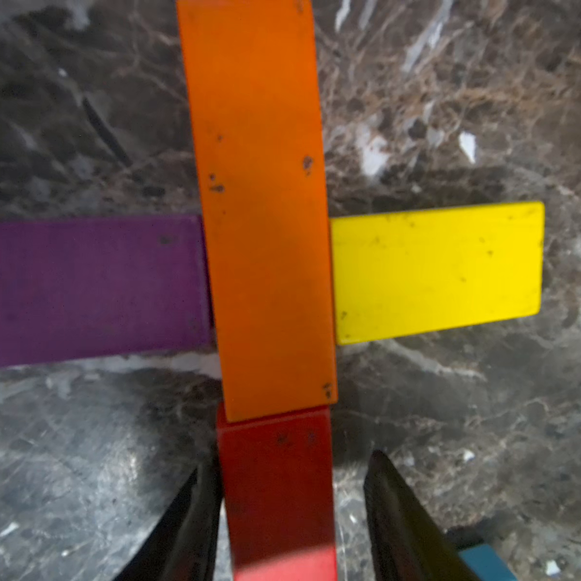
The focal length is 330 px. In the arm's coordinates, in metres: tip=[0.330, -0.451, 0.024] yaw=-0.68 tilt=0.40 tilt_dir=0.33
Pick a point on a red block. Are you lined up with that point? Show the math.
Red block: pixel (276, 483)
Where the gripper would land: (288, 466)
Gap right in the image ≈ -0.006 m
Gap up in the image ≈ 0.004 m
Image right, in the arm's axes = (cos(yaw), sin(yaw)) = (cos(-0.68), sin(-0.68)) = (0.778, -0.629)
Image up, in the arm's axes = (-sin(yaw), cos(yaw)) = (0.629, 0.778)
Move = gap right × image right + gap up × image up = -0.006 × (0.778, -0.629) + 0.004 × (0.629, 0.778) = (-0.002, 0.007) m
New position = tip + move = (0.330, -0.451) + (-0.002, 0.007) = (0.328, -0.444) m
Length of the move = √((-0.002)² + 0.007²) = 0.007 m
Lined up (within 0.02 m)? 0.007 < 0.02, so yes
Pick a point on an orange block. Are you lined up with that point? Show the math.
Orange block: pixel (259, 200)
Where the gripper would land: (288, 466)
Gap right in the image ≈ -0.009 m
Gap up in the image ≈ 0.070 m
Image right, in the arm's axes = (cos(yaw), sin(yaw)) = (cos(-0.68), sin(-0.68)) = (0.778, -0.629)
Image up, in the arm's axes = (-sin(yaw), cos(yaw)) = (0.629, 0.778)
Move = gap right × image right + gap up × image up = -0.009 × (0.778, -0.629) + 0.070 × (0.629, 0.778) = (0.037, 0.060) m
New position = tip + move = (0.330, -0.451) + (0.037, 0.060) = (0.367, -0.391) m
Length of the move = √(0.037² + 0.060²) = 0.070 m
Lined up (within 0.02 m)? 0.070 ≥ 0.02, so no
